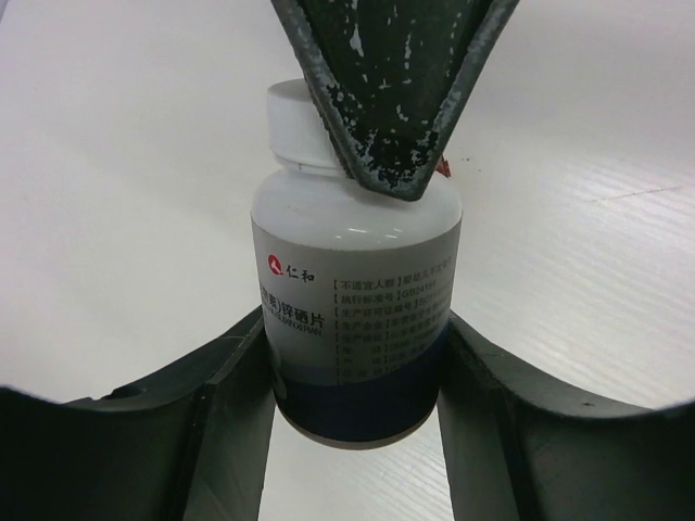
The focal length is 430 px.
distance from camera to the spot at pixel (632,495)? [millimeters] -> Close to 44 millimeters.
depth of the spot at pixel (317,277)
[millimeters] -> It's about 86 millimeters away.
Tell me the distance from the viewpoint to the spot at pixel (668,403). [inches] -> Close to 8.5 inches.
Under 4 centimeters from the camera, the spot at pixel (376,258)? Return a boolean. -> False
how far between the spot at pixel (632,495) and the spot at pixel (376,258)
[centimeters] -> approx 5.2 centimeters
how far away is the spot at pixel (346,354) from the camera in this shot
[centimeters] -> Roughly 9.4 centimeters from the viewpoint.
